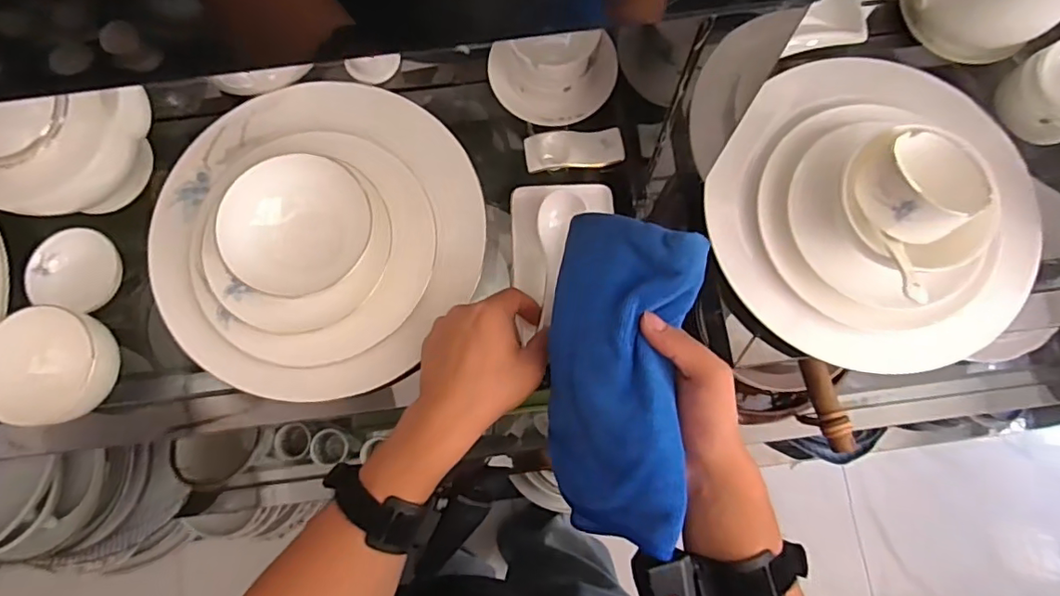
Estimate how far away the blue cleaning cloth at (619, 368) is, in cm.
35.5
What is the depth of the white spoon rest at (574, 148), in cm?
47.3
